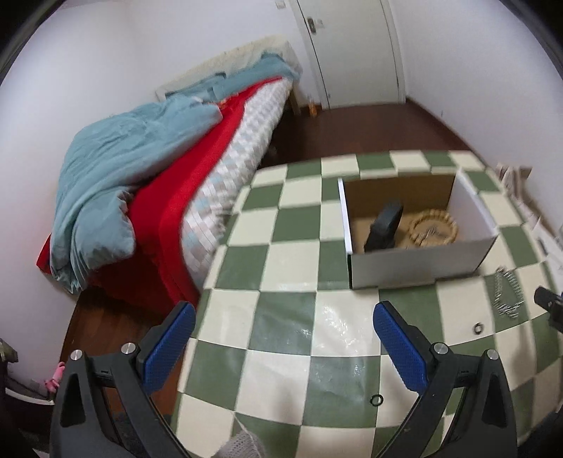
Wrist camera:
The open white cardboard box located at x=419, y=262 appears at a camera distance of 18.4 cm.
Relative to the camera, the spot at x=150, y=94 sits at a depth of 173.4 cm.
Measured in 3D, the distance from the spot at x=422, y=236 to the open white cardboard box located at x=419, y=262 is 8.2 cm.
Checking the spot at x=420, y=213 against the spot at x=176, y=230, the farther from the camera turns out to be the spot at x=176, y=230.
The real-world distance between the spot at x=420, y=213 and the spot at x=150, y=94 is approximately 280.4 cm.
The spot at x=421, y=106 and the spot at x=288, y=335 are 211.7 cm apart.
